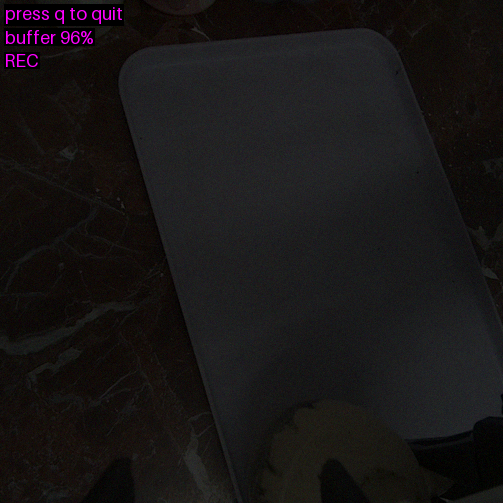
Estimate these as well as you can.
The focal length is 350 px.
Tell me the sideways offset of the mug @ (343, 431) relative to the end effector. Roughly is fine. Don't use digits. right six centimetres
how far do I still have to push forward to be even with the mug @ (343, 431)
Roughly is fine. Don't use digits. eight centimetres
